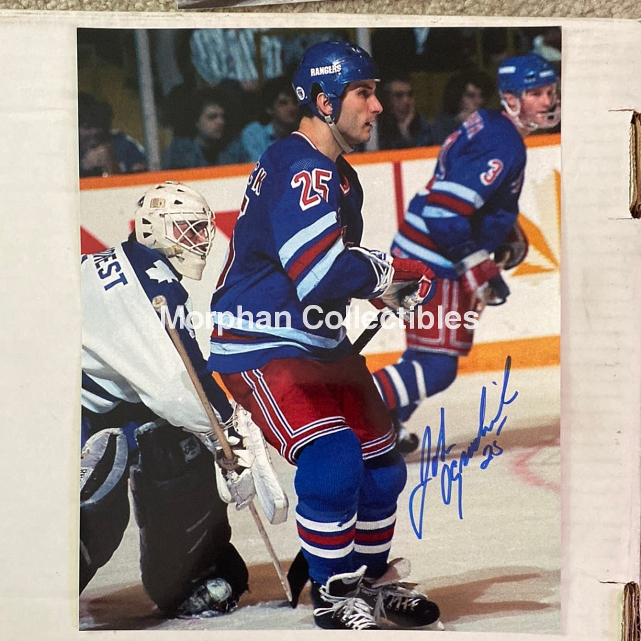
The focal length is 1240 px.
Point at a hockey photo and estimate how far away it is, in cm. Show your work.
Location: (319, 325)
Opposite edges: (319, 29), (323, 626)
Apparent size = sqrt((323 - 319)^2 + (626 - 29)^2) = 597 px
Physical size ≈ 25.3 cm
Depth = focal length * physical size / apparent size = 1240 * 25.3 / 597 = 52.5 cm
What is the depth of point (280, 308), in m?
0.521
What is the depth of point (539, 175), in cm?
52.2
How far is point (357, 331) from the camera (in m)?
0.524
